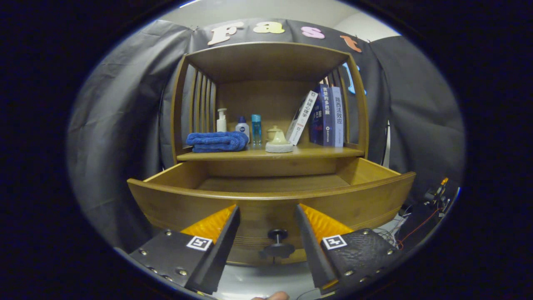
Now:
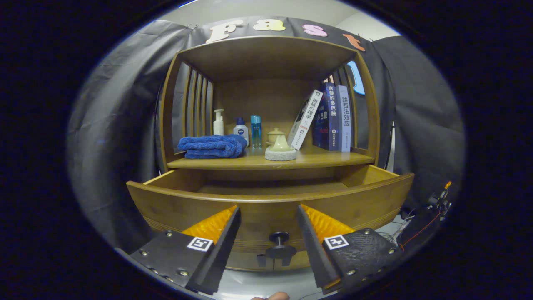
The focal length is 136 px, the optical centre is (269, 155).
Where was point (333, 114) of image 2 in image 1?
[327, 112]
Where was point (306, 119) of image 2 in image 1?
[302, 118]
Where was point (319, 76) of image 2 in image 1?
[315, 77]
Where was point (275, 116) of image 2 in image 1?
[274, 115]
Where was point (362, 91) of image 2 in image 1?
[354, 91]
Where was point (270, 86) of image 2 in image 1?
[270, 87]
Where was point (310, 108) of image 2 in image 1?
[306, 107]
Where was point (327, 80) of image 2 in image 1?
[322, 81]
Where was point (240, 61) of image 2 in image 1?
[242, 64]
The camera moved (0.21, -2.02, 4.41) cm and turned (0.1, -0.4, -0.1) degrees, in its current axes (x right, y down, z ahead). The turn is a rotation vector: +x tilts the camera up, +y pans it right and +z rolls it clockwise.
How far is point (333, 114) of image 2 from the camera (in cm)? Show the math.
Match in image 1: (327, 112)
Lens distortion: too large to triangulate
Depth by eye ≈ 39.6 cm
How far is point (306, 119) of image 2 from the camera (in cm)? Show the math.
Match in image 1: (302, 118)
Lens distortion: too large to triangulate
Depth by eye ≈ 43.5 cm
